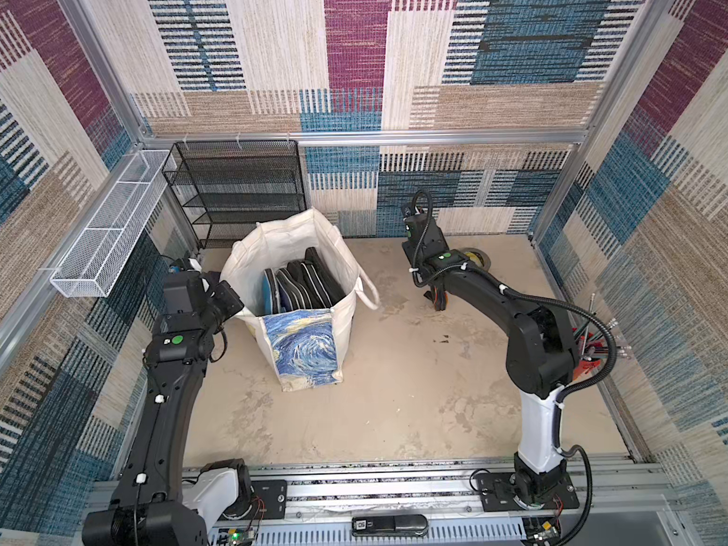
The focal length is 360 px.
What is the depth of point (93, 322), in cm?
78.4
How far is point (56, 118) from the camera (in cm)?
69.1
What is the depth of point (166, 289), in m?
0.55
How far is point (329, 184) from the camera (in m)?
1.10
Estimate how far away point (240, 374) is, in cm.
93.2
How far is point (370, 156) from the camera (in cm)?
102.7
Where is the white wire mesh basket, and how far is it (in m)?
(92, 266), 0.717 m
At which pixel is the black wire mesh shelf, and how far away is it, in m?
(224, 187), 1.102 m
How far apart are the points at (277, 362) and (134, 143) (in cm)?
68.6
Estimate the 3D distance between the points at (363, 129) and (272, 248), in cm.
40.3
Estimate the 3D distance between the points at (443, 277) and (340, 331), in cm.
26.0
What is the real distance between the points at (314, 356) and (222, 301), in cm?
25.1
